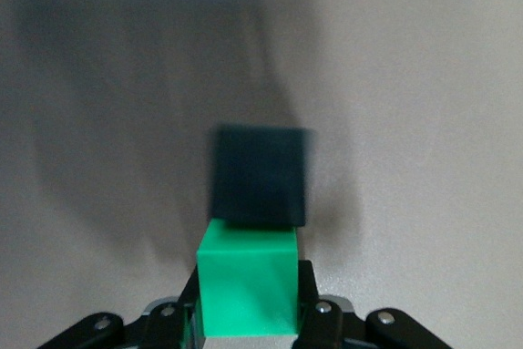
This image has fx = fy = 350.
how wide would u say the green cube at (248, 265) is
[centimetres]
3.5cm
Say the depth of the green cube at (248, 265). [centimetres]
12.5cm
